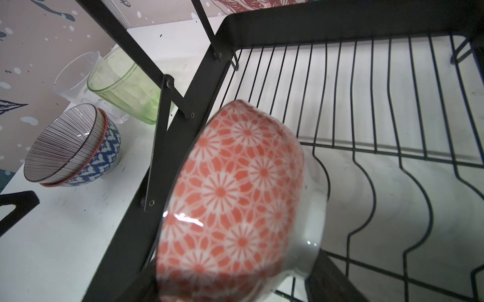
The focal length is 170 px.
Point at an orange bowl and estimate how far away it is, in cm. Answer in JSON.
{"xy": [230, 195], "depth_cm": 6.1}
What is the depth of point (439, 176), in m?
0.14
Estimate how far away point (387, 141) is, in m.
0.16
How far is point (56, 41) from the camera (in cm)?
42.6
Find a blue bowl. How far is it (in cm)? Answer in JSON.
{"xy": [105, 156], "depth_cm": 23.1}
